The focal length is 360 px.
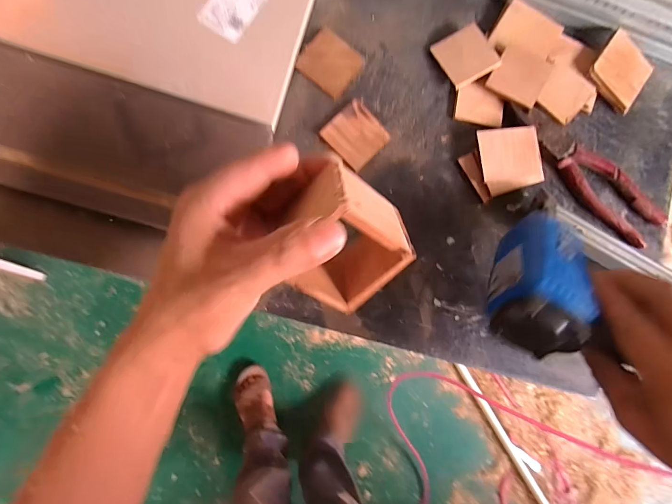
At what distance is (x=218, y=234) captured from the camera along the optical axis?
0.20m

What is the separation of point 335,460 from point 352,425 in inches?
7.54

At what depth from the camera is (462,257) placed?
1.177 ft

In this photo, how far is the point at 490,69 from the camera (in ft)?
1.19

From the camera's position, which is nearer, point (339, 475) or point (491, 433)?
point (339, 475)

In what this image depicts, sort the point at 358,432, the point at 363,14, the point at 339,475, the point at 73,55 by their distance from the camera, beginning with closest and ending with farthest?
1. the point at 73,55
2. the point at 363,14
3. the point at 339,475
4. the point at 358,432

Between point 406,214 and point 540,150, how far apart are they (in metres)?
0.15

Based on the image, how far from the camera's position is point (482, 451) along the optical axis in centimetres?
117.6

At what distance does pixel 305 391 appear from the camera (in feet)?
3.66

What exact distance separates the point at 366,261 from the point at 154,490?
3.760 feet

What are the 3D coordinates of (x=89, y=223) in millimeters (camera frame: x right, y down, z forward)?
(-219, -25, 319)

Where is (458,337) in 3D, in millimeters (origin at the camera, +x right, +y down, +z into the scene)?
(118, 82, 350)

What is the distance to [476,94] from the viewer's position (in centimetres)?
36.8

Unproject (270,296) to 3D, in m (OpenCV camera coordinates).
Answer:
(-0.059, 0.040, 0.326)

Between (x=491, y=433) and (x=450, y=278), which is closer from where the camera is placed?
(x=450, y=278)

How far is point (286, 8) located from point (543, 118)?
0.889ft

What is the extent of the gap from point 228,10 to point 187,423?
1087mm

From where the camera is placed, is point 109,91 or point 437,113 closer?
point 109,91

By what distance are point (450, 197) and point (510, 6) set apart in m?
0.21

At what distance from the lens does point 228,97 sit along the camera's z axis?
324 millimetres

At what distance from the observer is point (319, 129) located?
0.35m

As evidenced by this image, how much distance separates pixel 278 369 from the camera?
112.6cm

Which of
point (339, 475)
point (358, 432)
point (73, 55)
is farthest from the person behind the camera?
point (358, 432)
